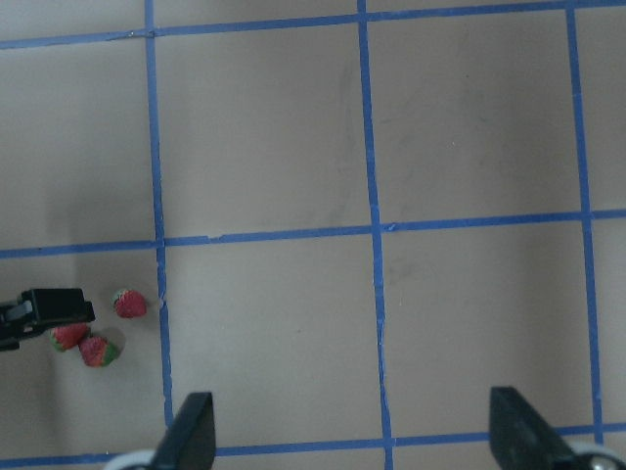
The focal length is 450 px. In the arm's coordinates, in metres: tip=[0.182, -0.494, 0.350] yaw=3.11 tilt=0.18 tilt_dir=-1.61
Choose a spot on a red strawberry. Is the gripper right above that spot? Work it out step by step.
Red strawberry: pixel (64, 337)
Spot straight below the gripper: (329, 310)
Error right in the image ≈ -0.284 m
Error up in the image ≈ -0.018 m
Image right, in the arm's axes = (cos(yaw), sin(yaw)) = (cos(3.11), sin(3.11)) = (-1.000, 0.032)
Image up, in the arm's axes = (-sin(yaw), cos(yaw)) = (-0.032, -1.000)
Move = error right · image right + error up · image up = -0.284 · (-1.000, 0.032) + (-0.018) · (-0.032, -1.000) = (0.285, 0.009) m
Target = tip + move = (0.182, -0.494) + (0.285, 0.009) = (0.467, -0.485) m
Distance to move = √(0.285² + 0.009²) = 0.285 m
Lined up (within 0.02 m)? 0.285 ≥ 0.02, so no
